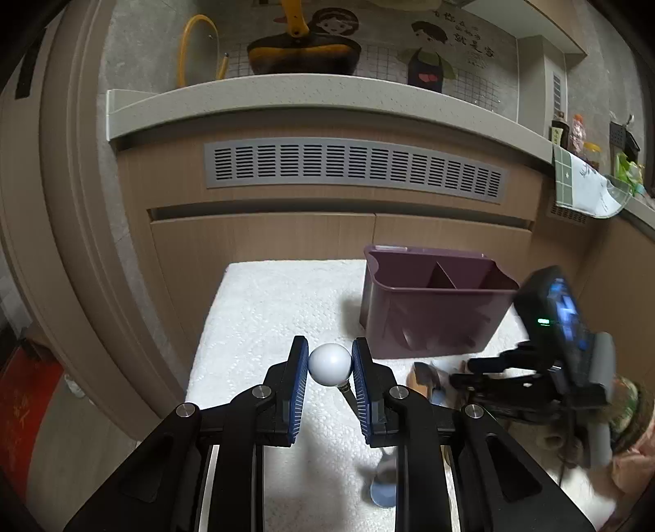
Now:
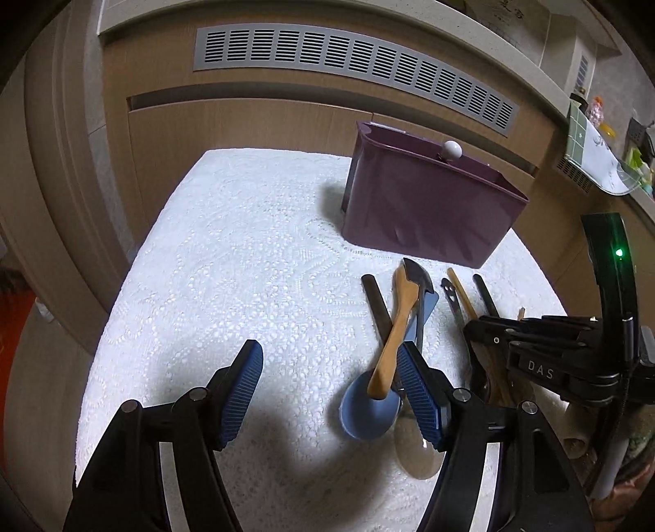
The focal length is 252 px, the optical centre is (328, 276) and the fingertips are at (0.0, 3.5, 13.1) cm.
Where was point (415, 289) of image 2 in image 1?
[424, 390]
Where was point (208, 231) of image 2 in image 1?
[250, 357]
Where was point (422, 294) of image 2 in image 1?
[430, 393]
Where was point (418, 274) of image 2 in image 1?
[427, 376]
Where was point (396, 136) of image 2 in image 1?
[400, 258]
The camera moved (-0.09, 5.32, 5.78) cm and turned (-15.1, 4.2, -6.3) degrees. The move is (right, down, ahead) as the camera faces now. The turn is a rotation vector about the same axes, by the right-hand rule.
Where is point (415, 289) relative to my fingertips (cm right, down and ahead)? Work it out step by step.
In image 1: (424, 390)
Lens distortion: too large to triangulate
Depth by eye ≈ 20.4 cm
Right of the camera ≈ 7.3 cm
Down from the camera ≈ 1.1 cm
From the fingertips = (right, down, depth) - fingertips = (7.3, 1.1, 20.4) - (0.0, 3.5, 13.1) = (7.3, -2.4, 7.3) cm
Between the fingers? no
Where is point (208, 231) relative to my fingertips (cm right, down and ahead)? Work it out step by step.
In image 1: (250, 357)
Lens distortion: too large to triangulate
Depth by eye ≈ 22.1 cm
Right of the camera ≈ -11.5 cm
Down from the camera ≈ -4.3 cm
From the fingertips = (right, down, depth) - fingertips = (-11.5, -4.3, 22.1) - (0.0, 3.5, 13.1) = (-11.5, -7.8, 9.0) cm
Between the fingers? no
